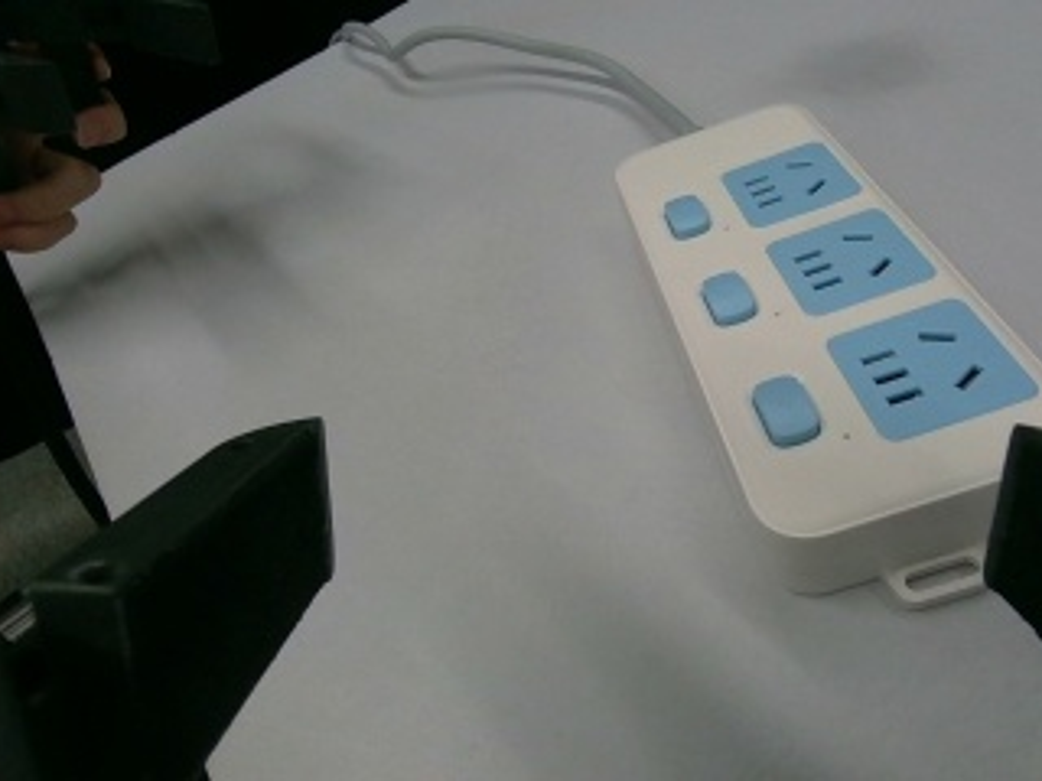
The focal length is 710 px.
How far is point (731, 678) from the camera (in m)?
0.155
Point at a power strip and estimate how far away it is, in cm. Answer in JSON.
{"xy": [871, 379], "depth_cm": 16.1}
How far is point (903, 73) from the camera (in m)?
0.291
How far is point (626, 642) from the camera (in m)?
0.167
